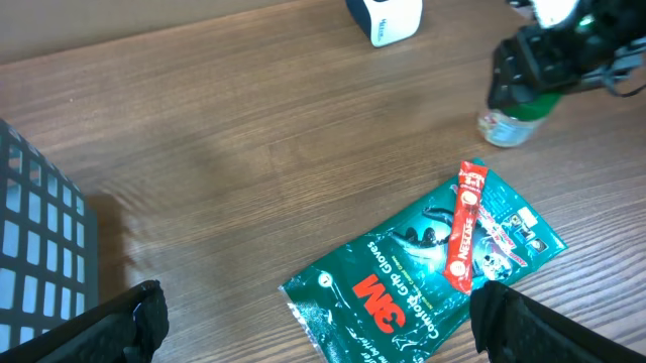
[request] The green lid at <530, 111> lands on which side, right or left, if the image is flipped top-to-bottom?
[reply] right
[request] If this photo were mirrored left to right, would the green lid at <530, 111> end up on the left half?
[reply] yes
